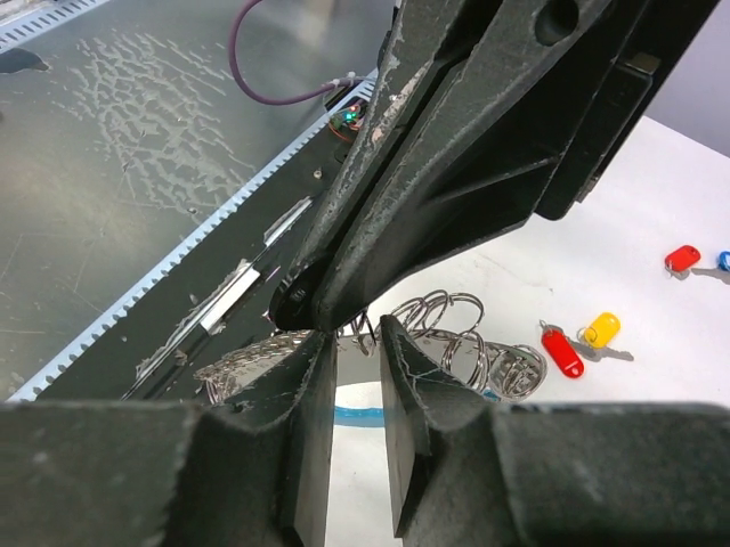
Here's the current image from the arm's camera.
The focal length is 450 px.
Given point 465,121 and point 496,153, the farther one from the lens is point 496,153.
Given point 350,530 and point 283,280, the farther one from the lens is point 350,530.
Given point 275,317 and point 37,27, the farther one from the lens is point 37,27.
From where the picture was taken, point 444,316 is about 417 millimeters away.
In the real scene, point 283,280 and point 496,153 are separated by 66 millimeters, point to point.
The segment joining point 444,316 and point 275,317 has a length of 330 millimeters.
